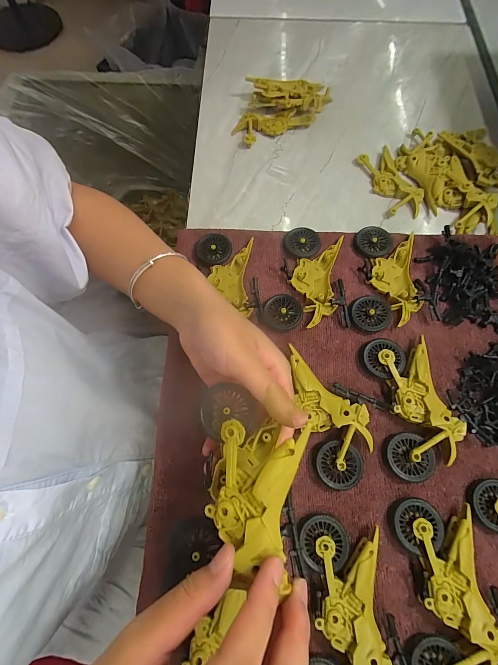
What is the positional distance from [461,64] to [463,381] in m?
0.463

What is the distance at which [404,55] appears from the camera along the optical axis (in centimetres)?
41.7

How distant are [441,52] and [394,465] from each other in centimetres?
55.6

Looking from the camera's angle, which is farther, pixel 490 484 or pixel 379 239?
pixel 379 239

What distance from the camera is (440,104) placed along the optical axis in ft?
1.308

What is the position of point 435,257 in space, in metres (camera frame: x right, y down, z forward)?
(0.193, -0.078, 0.313)

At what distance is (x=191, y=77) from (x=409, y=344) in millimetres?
612

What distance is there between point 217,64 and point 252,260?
31.5 centimetres

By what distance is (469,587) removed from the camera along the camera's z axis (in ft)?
0.693

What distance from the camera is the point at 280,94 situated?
368 mm

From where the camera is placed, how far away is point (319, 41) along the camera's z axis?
1.441ft

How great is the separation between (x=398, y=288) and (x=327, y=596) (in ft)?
0.851

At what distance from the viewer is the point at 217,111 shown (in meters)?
0.400

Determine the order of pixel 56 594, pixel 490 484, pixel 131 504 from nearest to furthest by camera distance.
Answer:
pixel 56 594, pixel 490 484, pixel 131 504

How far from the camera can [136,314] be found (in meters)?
0.560

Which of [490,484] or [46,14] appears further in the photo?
[46,14]

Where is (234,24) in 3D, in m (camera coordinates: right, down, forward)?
(-0.023, -0.466, 0.458)

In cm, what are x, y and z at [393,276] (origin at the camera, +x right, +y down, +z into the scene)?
(14.4, -5.5, 30.1)

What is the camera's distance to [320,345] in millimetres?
285

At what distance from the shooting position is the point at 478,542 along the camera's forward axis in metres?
0.234

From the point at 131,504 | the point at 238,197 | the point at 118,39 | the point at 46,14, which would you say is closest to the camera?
the point at 131,504

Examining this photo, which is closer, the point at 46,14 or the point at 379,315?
the point at 379,315

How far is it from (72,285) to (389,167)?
361 millimetres
